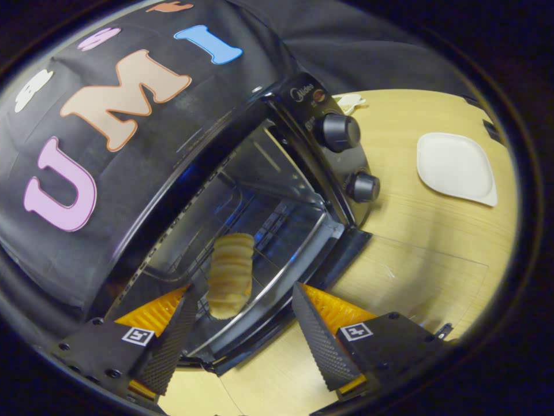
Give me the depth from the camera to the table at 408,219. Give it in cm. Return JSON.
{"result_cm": 19.4}
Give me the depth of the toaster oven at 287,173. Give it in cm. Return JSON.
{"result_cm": 17.7}
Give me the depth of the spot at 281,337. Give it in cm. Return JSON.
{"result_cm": 17.4}
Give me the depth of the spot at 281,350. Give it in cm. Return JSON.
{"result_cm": 16.0}
